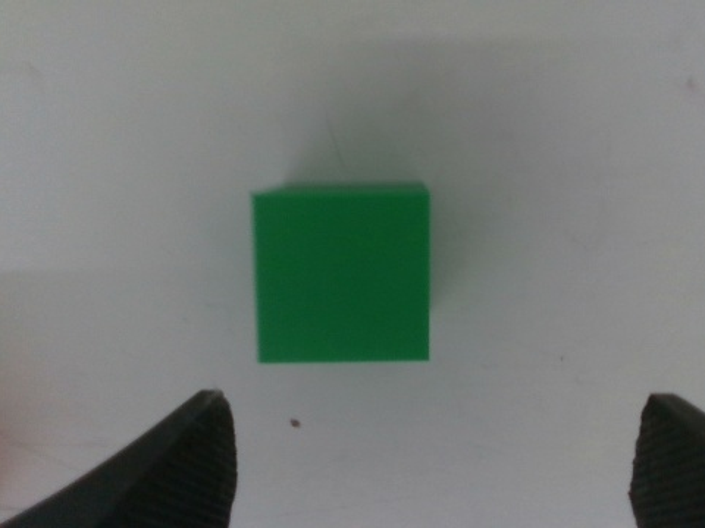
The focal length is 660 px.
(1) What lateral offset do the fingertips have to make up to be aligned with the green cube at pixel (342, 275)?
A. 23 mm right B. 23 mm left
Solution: B
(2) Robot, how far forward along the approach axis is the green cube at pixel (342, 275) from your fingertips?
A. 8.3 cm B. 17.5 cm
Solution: A
